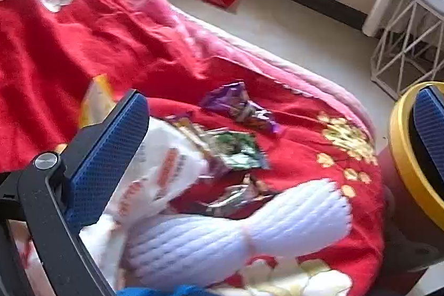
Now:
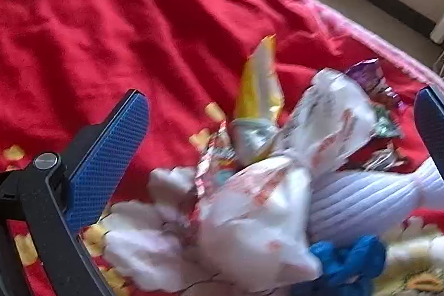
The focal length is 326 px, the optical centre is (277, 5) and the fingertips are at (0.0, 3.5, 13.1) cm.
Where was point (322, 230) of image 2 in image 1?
[145, 275]
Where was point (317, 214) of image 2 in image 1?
[138, 259]
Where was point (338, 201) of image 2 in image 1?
[155, 247]
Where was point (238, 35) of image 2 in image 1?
[89, 72]
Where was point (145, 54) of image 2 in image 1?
[10, 99]
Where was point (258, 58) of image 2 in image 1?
[92, 97]
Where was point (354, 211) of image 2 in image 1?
[171, 259]
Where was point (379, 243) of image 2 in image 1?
[205, 292]
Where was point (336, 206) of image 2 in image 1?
[154, 253]
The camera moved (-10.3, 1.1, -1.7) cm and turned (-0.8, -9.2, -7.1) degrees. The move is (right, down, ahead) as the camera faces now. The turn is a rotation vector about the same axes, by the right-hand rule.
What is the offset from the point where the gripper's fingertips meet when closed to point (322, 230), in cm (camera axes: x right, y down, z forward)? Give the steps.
In image 1: (145, 275)
Lens distortion: too large to triangulate
Estimated depth ≈ 15.9 cm
Right of the camera ≈ 2.7 cm
Down from the camera ≈ 13.4 cm
Offset = (right, down, depth) - fingertips = (2.7, 13.4, 15.9) - (0.0, 3.5, 13.1) = (2.7, 9.9, 2.8) cm
Would closing now pinch that exact spot? no
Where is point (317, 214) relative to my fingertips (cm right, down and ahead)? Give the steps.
In image 1: (138, 259)
Lens distortion: too large to triangulate
Estimated depth ≈ 16.6 cm
Right of the camera ≈ 2.4 cm
Down from the camera ≈ 12.6 cm
Offset = (right, down, depth) - fingertips = (2.4, 12.6, 16.6) - (0.0, 3.5, 13.1) = (2.4, 9.1, 3.5) cm
Would closing now pinch that exact spot? no
